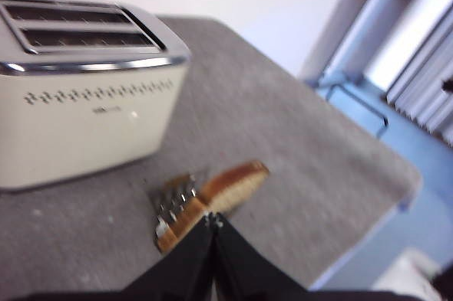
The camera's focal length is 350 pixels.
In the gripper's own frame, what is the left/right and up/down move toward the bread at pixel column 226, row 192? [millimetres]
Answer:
Right by 14 millimetres, then down by 88 millimetres
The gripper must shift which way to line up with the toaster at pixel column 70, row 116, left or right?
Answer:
Left
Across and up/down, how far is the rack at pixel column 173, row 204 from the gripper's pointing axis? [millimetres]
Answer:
Left by 55 millimetres, then down by 162 millimetres
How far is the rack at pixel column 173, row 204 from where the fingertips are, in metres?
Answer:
Approx. 0.356 metres
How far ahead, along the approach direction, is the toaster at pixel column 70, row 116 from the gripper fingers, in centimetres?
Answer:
Approx. 23.9 centimetres
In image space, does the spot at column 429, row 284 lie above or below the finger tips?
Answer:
Below
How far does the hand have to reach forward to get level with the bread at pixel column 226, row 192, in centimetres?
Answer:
Approx. 20.1 centimetres
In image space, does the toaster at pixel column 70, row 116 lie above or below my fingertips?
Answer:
Above
